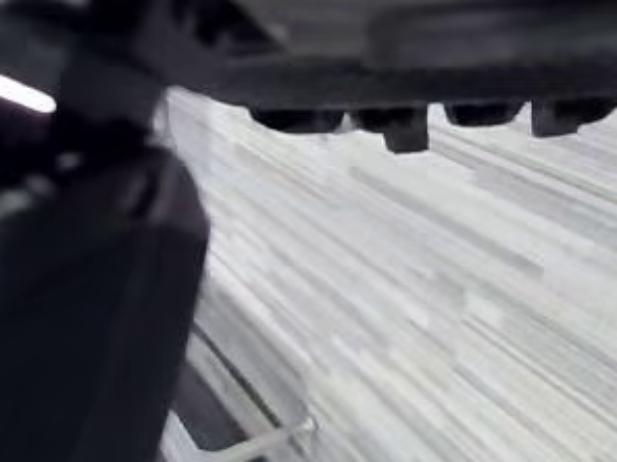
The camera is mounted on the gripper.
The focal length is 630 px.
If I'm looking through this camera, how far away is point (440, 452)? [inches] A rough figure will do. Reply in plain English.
Point (440, 452) sits 54 inches from the camera.
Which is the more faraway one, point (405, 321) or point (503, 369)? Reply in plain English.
Of point (405, 321) and point (503, 369), the one with the larger depth is point (405, 321).
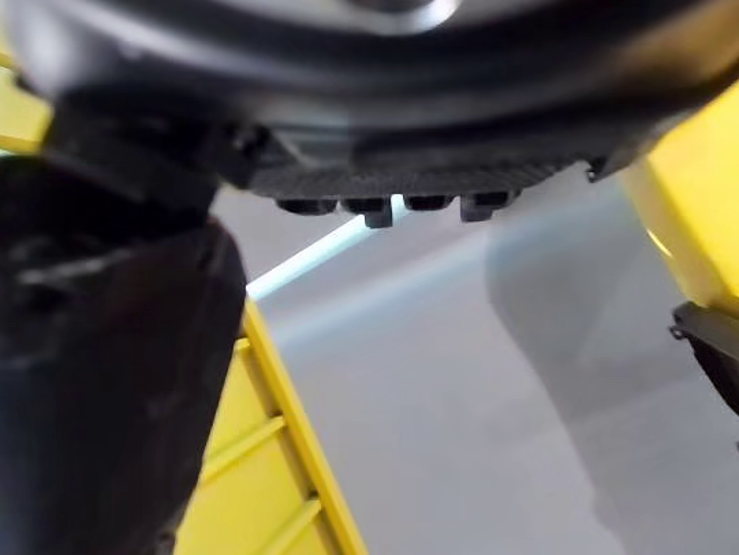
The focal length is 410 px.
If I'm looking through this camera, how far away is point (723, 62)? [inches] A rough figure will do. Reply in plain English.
Point (723, 62) sits 2 inches from the camera.
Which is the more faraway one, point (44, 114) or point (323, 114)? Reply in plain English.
Of point (44, 114) and point (323, 114), the one with the larger depth is point (44, 114).
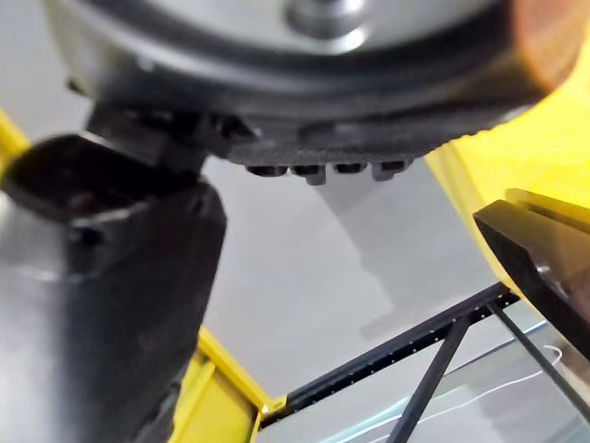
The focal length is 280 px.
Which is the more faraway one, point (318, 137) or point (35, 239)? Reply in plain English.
Of point (318, 137) and point (35, 239), the one with the larger depth is point (318, 137).
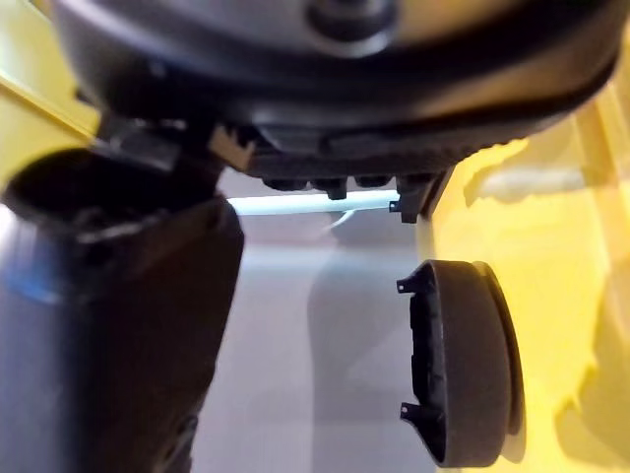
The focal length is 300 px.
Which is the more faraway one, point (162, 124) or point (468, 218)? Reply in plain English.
Of point (162, 124) and point (468, 218), the one with the larger depth is point (468, 218).
